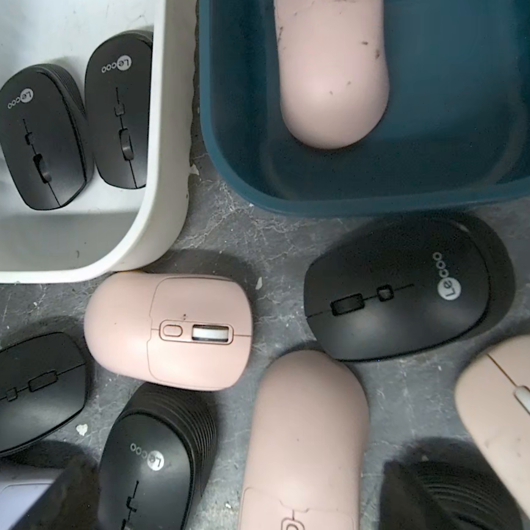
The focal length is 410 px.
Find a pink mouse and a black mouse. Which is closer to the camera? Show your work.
Pink mouse: at (303, 480), depth ≈ 18.6 cm
Black mouse: at (154, 480), depth ≈ 21.3 cm
Depths: 18.6 < 21.3
Closer to the camera: pink mouse
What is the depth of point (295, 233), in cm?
23.8
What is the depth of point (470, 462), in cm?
20.0
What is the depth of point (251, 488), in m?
0.198
